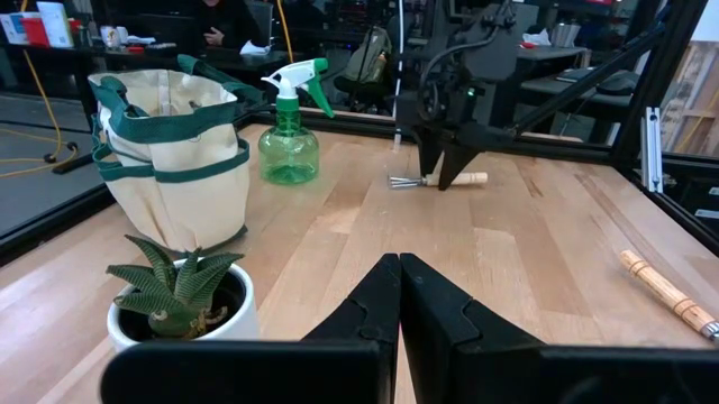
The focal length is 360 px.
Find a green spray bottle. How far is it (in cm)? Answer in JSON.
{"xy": [288, 141], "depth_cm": 49.7}
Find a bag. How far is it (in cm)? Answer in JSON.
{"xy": [171, 153], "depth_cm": 25.9}
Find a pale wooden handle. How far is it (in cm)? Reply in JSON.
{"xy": [675, 299], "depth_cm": 33.8}
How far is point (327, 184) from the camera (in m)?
0.537
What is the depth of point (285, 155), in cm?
50.2
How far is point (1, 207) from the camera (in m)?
2.071
